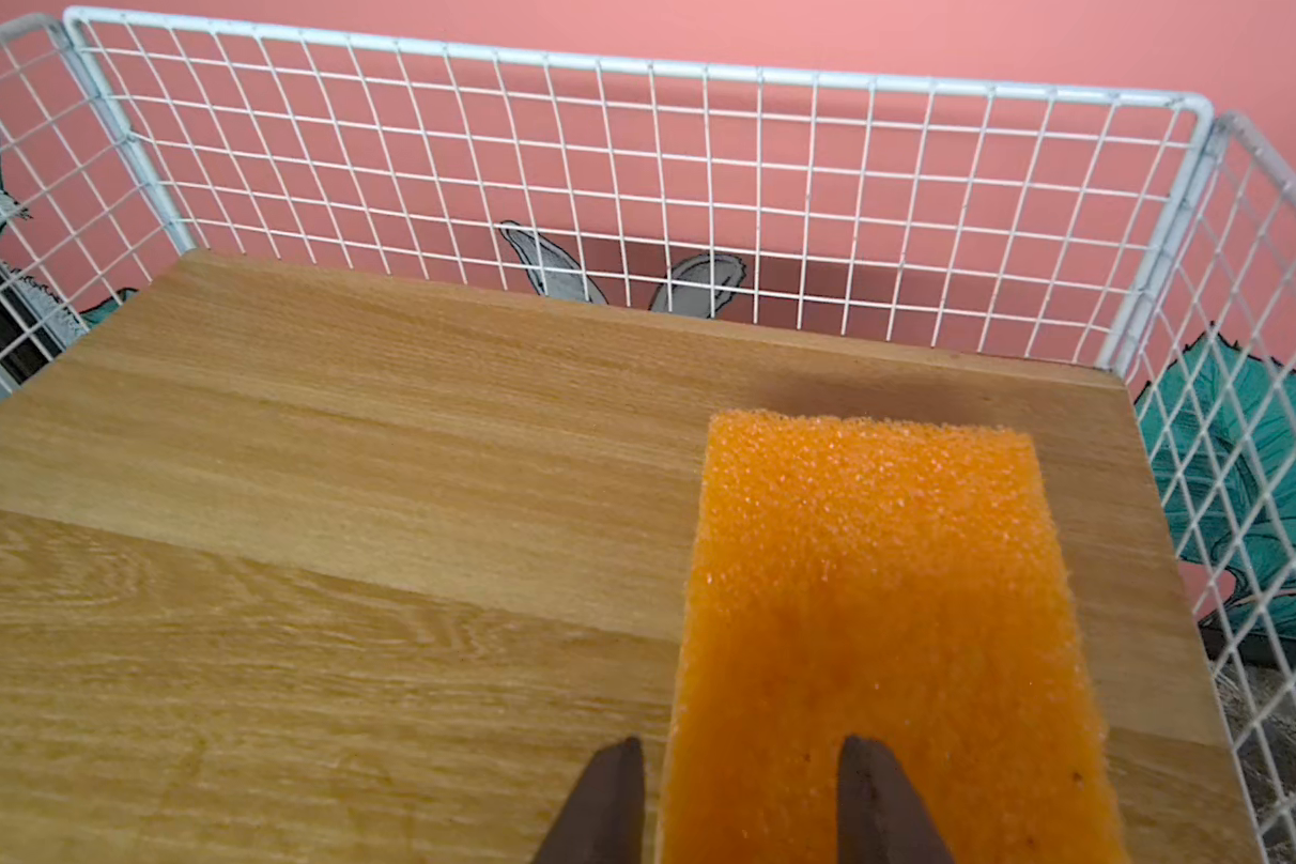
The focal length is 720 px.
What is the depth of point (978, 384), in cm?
19.2
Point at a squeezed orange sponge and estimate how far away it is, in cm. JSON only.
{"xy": [881, 616], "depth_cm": 11.9}
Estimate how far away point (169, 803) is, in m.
0.120
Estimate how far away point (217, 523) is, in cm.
16.0
